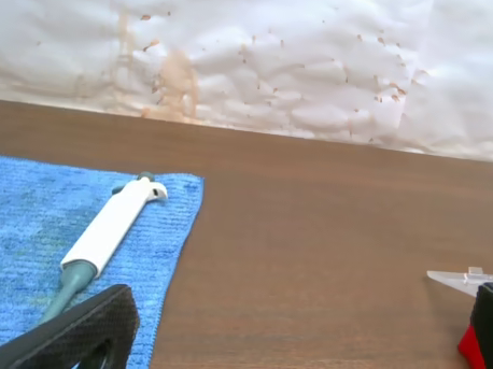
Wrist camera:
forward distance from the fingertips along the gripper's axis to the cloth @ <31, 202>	218 mm
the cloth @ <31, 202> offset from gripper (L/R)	286 mm left
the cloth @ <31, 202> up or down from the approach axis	down
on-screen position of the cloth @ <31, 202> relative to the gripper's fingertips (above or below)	above
